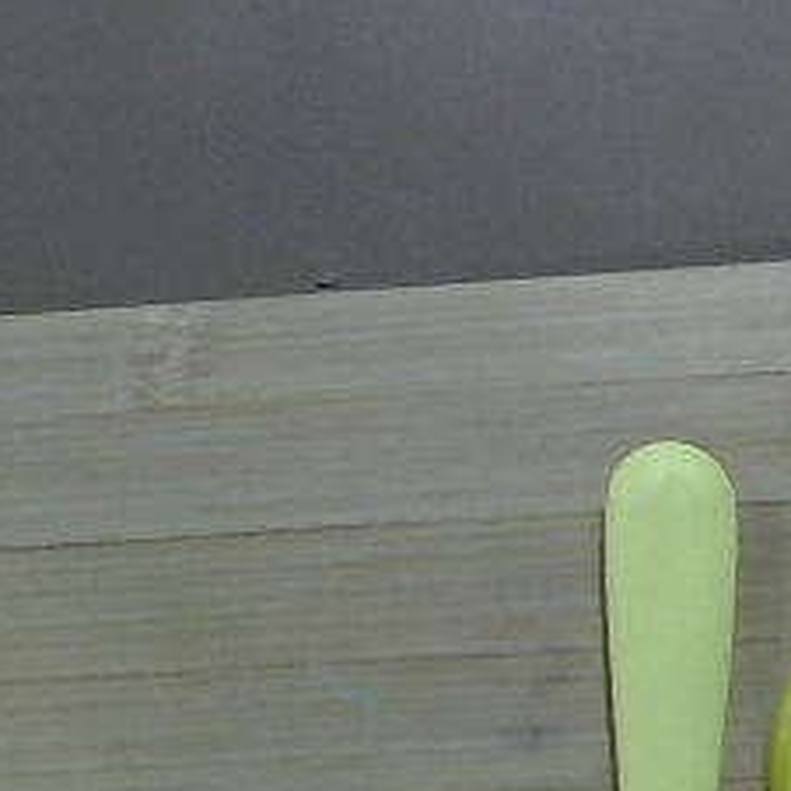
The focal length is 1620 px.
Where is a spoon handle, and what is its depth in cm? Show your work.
Location: (670, 509)
Opposite edges: (614, 733), (722, 733)
Apparent span = 722 - 614 = 108 px
Physical span ≈ 1.8 cm
Depth = focal length · physical span / apparent span = 1620 · 1.8 / 108 = 27.0 cm
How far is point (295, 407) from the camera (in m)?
0.290
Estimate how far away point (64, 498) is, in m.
0.288
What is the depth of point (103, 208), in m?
0.315
